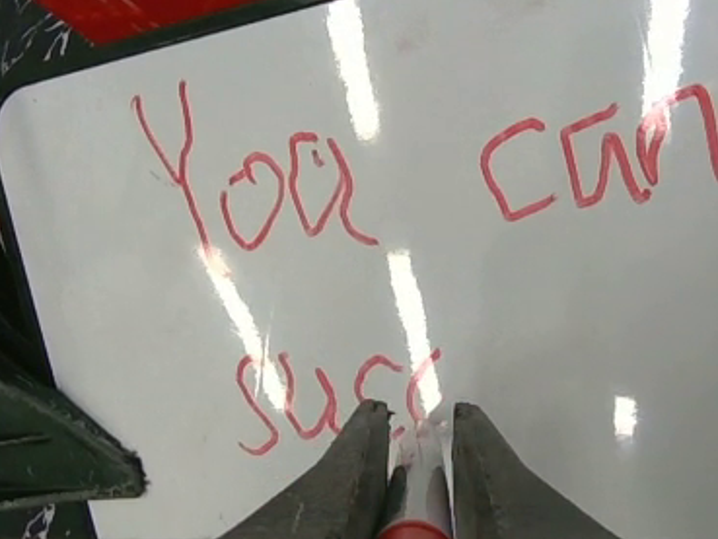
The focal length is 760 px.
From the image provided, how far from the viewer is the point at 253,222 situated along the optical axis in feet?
0.759

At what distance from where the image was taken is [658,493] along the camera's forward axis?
186mm

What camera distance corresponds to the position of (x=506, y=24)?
0.190 metres

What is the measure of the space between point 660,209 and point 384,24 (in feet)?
0.281

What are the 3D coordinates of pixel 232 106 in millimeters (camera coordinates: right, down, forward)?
(-36, -47, 228)

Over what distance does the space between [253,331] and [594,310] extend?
0.341 ft

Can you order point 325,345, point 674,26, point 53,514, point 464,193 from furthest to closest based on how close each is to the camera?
point 53,514 > point 325,345 > point 464,193 > point 674,26

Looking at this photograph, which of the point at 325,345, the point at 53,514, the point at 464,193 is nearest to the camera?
the point at 464,193

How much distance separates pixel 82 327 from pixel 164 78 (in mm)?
89

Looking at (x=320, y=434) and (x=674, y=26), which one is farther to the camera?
(x=320, y=434)

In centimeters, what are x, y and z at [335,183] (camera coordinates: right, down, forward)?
(-0.6, -2.4, 21.8)

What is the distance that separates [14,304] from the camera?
295 mm

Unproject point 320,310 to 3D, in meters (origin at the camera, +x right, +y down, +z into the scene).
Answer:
(-0.011, 0.012, 0.226)

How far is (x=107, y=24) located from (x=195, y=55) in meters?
0.221

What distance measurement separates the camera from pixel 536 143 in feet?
0.629

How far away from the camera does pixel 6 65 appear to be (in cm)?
68.7

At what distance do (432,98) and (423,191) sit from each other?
0.024m

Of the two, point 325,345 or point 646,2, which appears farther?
point 325,345

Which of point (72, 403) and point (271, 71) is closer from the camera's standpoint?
point (271, 71)

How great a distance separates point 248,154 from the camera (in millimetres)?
228

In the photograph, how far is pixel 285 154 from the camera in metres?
0.223

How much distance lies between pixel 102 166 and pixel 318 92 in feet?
0.261

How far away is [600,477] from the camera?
7.59 inches
